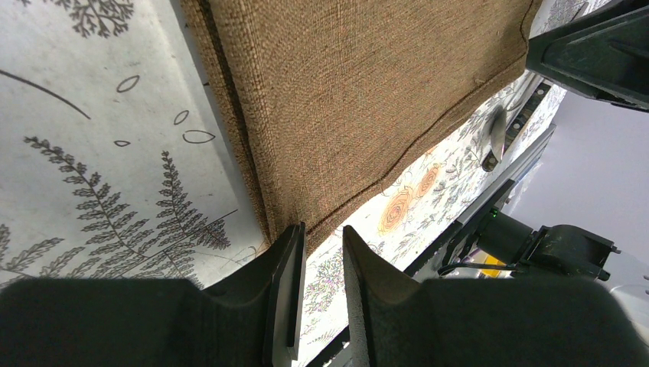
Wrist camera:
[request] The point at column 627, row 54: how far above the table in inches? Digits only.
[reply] 2.7
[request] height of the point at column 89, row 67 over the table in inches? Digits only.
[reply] 0.0
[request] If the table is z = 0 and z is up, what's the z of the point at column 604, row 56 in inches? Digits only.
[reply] 2.3
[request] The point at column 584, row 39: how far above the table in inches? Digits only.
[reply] 1.8
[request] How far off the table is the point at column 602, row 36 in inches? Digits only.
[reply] 2.1
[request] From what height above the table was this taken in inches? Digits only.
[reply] 3.3
